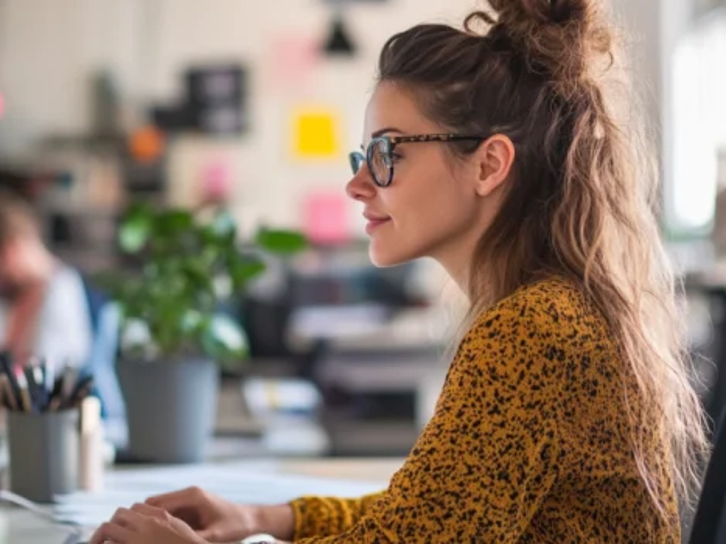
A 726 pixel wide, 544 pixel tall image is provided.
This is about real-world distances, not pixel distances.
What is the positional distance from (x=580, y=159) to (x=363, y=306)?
5.68 metres

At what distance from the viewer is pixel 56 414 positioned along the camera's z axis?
5.73 ft

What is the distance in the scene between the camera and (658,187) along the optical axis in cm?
157

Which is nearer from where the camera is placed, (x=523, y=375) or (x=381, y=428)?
(x=523, y=375)

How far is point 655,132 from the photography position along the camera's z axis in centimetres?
168

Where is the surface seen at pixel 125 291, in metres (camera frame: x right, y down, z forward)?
(-0.39, 0.03, 2.22)

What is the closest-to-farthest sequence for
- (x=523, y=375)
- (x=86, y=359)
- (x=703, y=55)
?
(x=523, y=375) → (x=86, y=359) → (x=703, y=55)

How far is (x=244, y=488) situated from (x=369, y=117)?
0.64m

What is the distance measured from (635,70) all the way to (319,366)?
14.2 ft

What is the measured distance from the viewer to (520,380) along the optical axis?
1.17 metres

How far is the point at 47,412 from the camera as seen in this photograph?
1.75m

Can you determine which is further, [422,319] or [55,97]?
[55,97]

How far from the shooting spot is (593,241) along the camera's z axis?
1.35 m

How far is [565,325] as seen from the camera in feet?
3.98

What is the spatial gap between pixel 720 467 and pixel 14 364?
3.89 feet

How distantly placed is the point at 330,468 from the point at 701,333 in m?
4.15

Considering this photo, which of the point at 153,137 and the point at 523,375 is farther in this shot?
the point at 153,137

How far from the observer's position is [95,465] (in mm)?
1795

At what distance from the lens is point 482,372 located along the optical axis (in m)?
1.17

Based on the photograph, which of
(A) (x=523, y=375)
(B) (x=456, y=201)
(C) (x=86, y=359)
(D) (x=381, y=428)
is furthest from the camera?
(D) (x=381, y=428)

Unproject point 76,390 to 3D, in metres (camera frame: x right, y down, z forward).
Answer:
(-0.38, 0.16, 1.80)

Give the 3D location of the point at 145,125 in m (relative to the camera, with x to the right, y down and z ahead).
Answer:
(-1.33, -0.90, 8.34)

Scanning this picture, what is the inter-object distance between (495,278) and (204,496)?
41 centimetres
